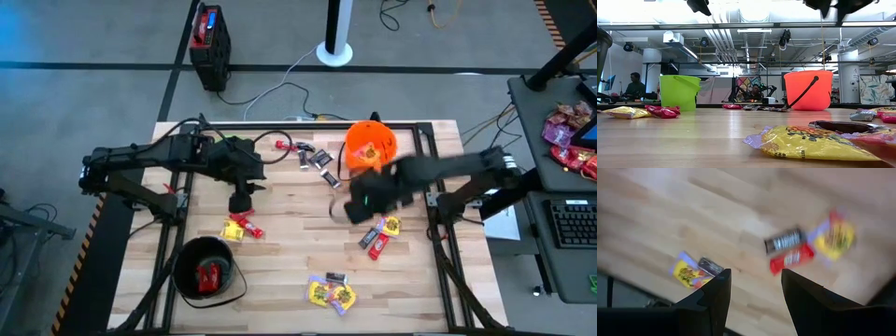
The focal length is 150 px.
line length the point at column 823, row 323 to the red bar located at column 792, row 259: 9.6 inches
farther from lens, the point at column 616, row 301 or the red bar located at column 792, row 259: The point at column 616, row 301
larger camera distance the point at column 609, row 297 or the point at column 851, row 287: The point at column 609, row 297
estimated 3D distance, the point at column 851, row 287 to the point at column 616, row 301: 25.2 inches
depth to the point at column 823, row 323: 2.5 inches
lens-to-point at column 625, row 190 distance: 12.7 inches
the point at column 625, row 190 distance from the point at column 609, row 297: 13.8 inches
